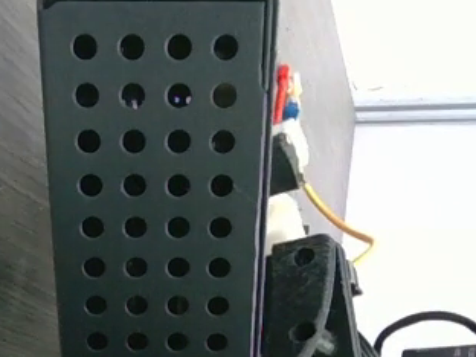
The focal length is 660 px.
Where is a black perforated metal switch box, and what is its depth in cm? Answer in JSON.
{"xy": [156, 57], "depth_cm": 7.9}
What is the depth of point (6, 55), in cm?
22.2
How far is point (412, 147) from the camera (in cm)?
95.9
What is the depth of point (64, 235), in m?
0.09
